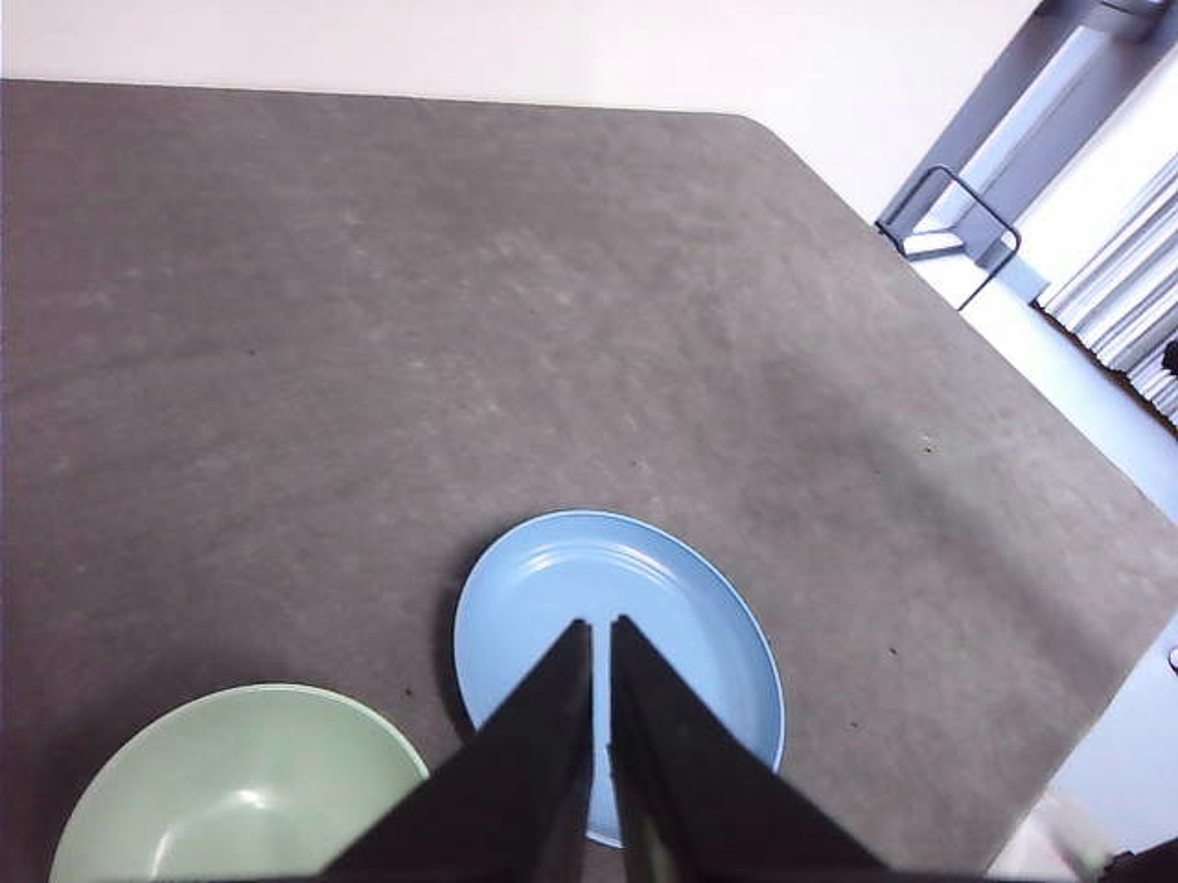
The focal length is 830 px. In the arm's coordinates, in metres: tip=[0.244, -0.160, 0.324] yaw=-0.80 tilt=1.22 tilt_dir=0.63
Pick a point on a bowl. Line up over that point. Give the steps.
Bowl: pixel (230, 793)
Going straight down, the gripper lands: below the image
Offset right in the image ≈ -0.061 m
Offset up in the image ≈ 0.098 m
Image right, in the arm's axes = (cos(yaw), sin(yaw)) = (cos(-0.80), sin(-0.80)) = (0.697, -0.717)
Image up, in the arm's axes = (-sin(yaw), cos(yaw)) = (0.717, 0.697)
Move = offset right × image right + offset up × image up = -0.061 × (0.697, -0.717) + 0.098 × (0.717, 0.697) = (0.028, 0.112) m
Goal = tip + move = (0.244, -0.160) + (0.028, 0.112) = (0.272, -0.048) m
Length of the move = √(0.028² + 0.112²) = 0.115 m
Lined up before moving (within 0.02 m)? 0.115 ≥ 0.02, so no
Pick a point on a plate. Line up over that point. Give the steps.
Plate: pixel (654, 609)
Going straight down, the gripper lands: below the image
Offset right in the image ≈ 0.144 m
Offset up in the image ≈ 0.244 m
Image right, in the arm's axes = (cos(yaw), sin(yaw)) = (cos(-0.80), sin(-0.80)) = (0.697, -0.717)
Image up, in the arm's axes = (-sin(yaw), cos(yaw)) = (0.717, 0.697)
Move = offset right × image right + offset up × image up = 0.144 × (0.697, -0.717) + 0.244 × (0.717, 0.697) = (0.275, 0.067) m
Goal = tip + move = (0.244, -0.160) + (0.275, 0.067) = (0.519, -0.093) m
Length of the move = √(0.275² + 0.067²) = 0.283 m
Lined up before moving (within 0.02 m)? 0.283 ≥ 0.02, so no
